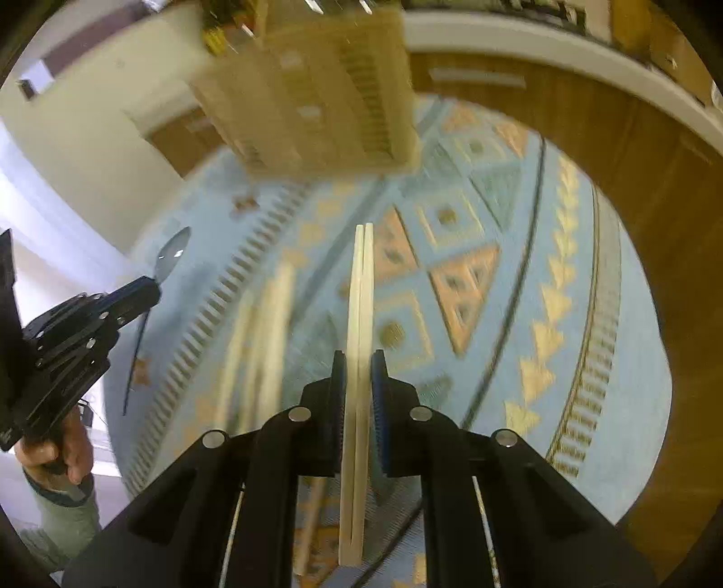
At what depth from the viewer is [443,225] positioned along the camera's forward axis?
20.0cm

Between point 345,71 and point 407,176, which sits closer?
point 345,71

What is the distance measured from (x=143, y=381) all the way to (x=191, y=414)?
0.080 m

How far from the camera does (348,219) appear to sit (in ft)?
0.726

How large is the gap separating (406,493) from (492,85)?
48.3cm

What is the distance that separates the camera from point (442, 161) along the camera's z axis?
231mm

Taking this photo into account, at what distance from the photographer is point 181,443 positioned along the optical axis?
6.55 inches

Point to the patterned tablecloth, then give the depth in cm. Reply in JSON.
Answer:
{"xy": [564, 289], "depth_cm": 15.8}

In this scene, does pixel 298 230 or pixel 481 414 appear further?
pixel 298 230

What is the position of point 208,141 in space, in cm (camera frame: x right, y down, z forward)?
(-33.0, -33.2, 47.0)

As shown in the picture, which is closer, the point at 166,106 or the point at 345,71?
the point at 345,71

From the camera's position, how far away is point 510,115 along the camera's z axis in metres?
0.325

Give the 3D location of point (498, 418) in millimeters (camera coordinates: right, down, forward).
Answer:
(81, 73, 137)

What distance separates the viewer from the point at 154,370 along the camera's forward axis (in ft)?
0.660

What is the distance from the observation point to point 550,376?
0.452 feet

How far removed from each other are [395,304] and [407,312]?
1.0cm

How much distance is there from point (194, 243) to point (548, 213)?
343 mm

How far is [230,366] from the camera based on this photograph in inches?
7.37
